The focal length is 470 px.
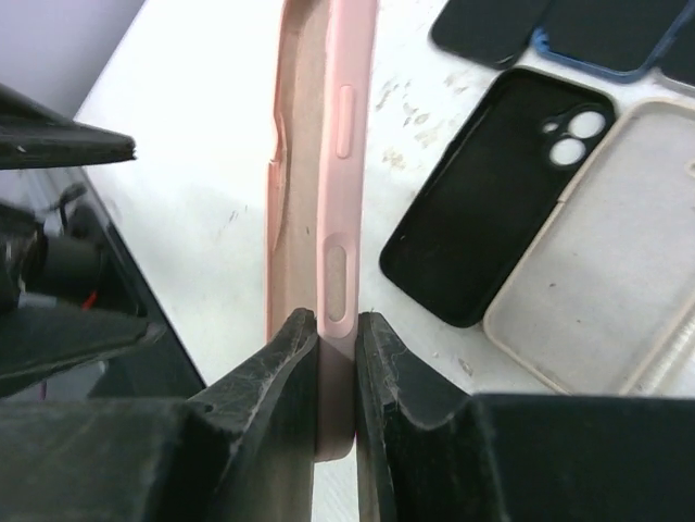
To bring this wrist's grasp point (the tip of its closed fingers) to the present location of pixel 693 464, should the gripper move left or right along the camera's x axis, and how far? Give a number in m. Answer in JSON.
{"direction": "right", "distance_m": 0.026}

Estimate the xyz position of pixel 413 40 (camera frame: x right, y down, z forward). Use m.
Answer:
(0.048, -0.160, 0.342)

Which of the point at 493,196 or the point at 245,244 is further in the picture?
the point at 245,244

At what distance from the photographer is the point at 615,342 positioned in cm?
22.7

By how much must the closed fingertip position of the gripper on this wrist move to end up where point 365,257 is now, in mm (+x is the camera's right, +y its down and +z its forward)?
(15, -21, 171)

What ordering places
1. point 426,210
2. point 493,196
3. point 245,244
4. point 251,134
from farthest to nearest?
point 251,134 → point 245,244 → point 426,210 → point 493,196

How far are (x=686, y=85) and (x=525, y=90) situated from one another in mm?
81

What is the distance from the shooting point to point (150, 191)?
0.484 meters

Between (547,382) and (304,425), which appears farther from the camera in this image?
(547,382)

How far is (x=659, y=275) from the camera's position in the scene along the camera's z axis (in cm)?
22.4

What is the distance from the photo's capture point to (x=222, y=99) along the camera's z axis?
45.4 cm

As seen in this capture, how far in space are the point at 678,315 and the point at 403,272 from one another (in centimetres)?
14.4

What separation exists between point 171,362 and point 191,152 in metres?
0.201

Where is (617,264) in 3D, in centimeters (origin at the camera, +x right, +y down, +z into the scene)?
(13.5, 0.2, 23.5)

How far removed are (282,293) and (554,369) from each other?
0.490ft

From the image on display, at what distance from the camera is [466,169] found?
291mm

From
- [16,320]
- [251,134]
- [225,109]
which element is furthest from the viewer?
[225,109]

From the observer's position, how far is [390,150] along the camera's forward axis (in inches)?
13.00

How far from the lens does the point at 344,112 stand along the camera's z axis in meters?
0.117

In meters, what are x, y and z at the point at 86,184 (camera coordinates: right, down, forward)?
(-0.309, -0.091, 0.553)

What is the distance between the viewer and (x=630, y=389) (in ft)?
0.721

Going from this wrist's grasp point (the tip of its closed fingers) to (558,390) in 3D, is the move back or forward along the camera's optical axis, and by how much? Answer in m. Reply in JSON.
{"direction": "forward", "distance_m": 0.089}

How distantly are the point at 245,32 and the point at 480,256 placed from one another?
339mm

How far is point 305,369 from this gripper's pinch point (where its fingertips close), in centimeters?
5.3

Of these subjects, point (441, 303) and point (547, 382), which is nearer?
point (547, 382)

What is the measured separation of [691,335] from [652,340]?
0.051 feet

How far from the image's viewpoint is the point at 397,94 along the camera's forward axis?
339mm
